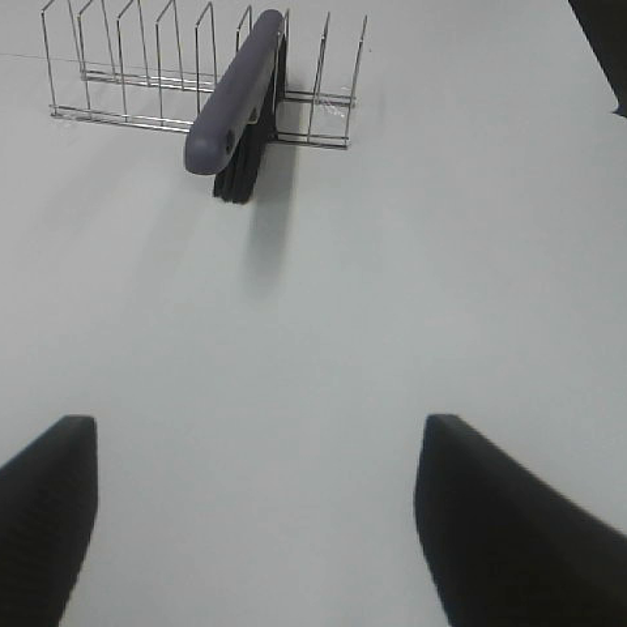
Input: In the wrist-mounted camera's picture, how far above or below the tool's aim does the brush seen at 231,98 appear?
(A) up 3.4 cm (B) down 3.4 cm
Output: A
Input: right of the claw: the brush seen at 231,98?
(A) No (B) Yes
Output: A
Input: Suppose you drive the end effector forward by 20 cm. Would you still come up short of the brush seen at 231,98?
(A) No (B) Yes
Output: B
